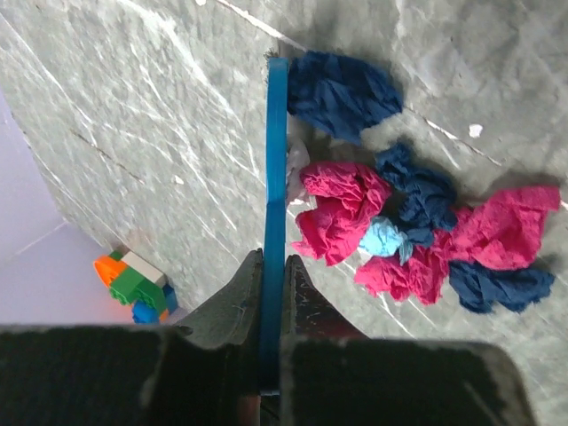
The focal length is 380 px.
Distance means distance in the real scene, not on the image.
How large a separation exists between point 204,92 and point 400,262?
0.17 m

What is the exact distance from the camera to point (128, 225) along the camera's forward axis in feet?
1.66

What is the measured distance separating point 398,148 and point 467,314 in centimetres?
13.4

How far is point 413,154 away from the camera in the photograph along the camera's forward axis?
0.651 feet

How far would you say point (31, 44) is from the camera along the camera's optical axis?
0.35m

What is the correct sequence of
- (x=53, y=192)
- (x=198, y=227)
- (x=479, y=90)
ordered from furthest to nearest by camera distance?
1. (x=53, y=192)
2. (x=198, y=227)
3. (x=479, y=90)

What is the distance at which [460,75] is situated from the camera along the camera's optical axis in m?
0.16

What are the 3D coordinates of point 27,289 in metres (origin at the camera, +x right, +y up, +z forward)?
(-0.416, -0.125, 0.626)

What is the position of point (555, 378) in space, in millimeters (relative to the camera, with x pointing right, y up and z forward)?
(180, -110, 246)

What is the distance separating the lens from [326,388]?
0.03 m

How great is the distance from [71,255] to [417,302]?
2.016 feet

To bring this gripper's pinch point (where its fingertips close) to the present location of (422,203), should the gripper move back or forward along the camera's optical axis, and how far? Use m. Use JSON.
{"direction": "forward", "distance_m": 0.043}

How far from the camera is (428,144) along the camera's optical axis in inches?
7.47

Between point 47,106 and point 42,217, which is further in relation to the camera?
point 42,217

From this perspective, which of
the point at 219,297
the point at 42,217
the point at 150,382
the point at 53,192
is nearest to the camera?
the point at 150,382

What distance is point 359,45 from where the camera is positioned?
6.98 inches

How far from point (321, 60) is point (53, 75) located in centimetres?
29.4

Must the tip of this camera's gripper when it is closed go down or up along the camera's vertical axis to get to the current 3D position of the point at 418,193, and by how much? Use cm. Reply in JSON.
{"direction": "up", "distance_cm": 2.8}

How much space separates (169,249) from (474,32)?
1.357ft

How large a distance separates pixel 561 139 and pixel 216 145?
21.4 centimetres

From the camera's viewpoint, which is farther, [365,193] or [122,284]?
[122,284]

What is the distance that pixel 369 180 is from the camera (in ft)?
0.68

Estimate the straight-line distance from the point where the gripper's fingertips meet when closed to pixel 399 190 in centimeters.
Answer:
9.0

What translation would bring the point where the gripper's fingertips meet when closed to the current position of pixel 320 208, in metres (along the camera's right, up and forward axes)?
(0.024, 0.021, 0.077)

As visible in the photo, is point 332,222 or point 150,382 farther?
point 332,222

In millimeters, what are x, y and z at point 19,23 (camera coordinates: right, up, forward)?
(-227, 163, 334)

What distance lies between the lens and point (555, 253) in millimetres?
188
